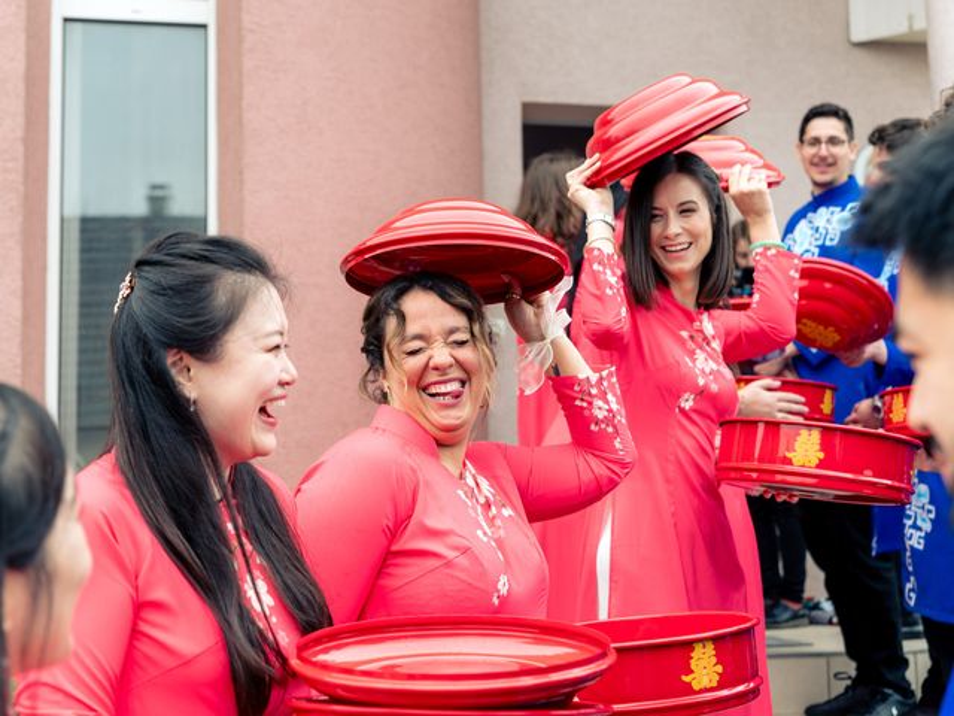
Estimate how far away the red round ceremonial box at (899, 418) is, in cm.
345.9
